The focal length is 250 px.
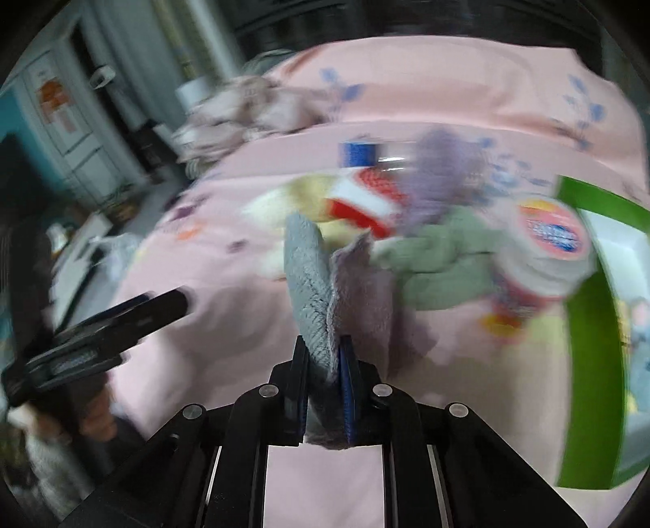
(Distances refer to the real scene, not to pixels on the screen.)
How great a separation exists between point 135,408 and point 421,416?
1.046ft

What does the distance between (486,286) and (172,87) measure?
1668mm

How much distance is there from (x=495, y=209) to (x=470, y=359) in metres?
0.188

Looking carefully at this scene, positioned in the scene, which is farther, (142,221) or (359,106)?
(142,221)

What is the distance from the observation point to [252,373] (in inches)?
8.36

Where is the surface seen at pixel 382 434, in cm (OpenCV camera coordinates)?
(1.8, 4.8, 6.5)

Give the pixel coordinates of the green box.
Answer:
[585, 325]

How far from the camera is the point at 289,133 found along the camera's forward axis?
51.4 centimetres

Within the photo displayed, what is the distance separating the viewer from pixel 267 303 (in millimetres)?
255

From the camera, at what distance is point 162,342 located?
26.1cm

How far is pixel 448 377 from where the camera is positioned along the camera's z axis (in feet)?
0.539

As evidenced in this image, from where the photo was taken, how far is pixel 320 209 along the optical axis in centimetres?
24.9

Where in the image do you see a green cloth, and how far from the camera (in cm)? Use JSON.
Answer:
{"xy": [439, 260], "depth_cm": 19.2}

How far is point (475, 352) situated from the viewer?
0.168 metres

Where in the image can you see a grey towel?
(310, 284)

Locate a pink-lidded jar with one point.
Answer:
[549, 247]

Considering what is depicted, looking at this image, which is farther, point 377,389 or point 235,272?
point 235,272

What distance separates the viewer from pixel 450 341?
0.592 feet

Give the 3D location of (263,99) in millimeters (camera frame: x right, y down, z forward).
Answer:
(-144, -433, 482)

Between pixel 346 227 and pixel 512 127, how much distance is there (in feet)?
1.593
